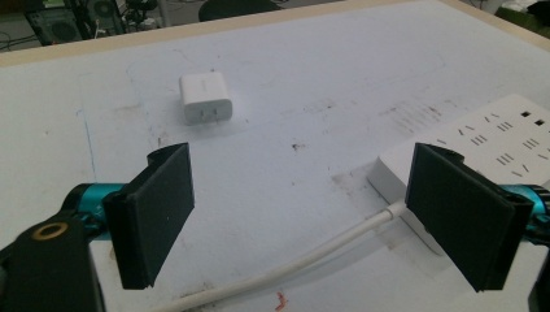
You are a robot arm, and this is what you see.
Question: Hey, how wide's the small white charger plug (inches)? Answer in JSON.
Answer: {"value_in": 1.7}

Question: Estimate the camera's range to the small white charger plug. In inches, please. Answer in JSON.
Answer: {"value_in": 10.4}

